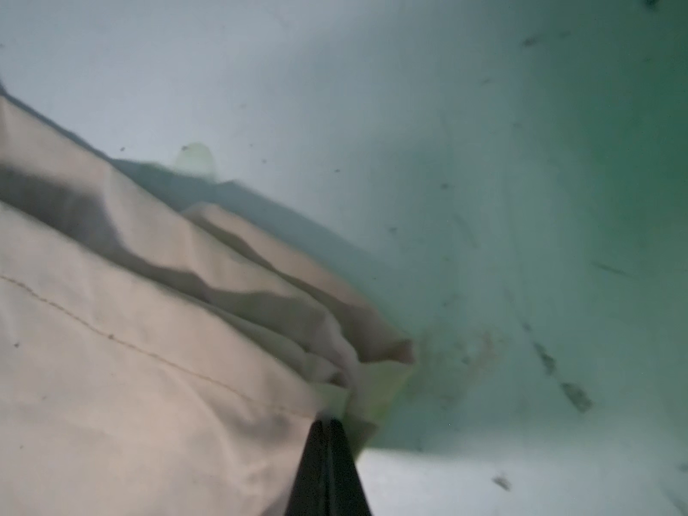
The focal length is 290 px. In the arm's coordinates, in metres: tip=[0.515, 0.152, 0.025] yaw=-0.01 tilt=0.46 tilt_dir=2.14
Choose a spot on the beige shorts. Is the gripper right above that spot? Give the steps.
Beige shorts: pixel (82, 357)
Where the gripper would land: (320, 423)
Offset right in the picture ≈ -0.088 m
Offset up in the picture ≈ 0.017 m
Picture right, in the arm's axes = (cos(yaw), sin(yaw)) = (cos(-0.01), sin(-0.01)) = (1.000, -0.010)
Picture up, in the arm's axes = (-sin(yaw), cos(yaw)) = (0.010, 1.000)
Move = offset right · picture right + offset up · picture up = -0.088 · (1.000, -0.010) + 0.017 · (0.010, 1.000) = (-0.088, 0.018) m
Goal = tip + move = (0.515, 0.152) + (-0.088, 0.018) = (0.427, 0.170) m
Distance to move = √((-0.088)² + 0.018²) = 0.090 m
Lined up (within 0.02 m)? 0.090 ≥ 0.02, so no
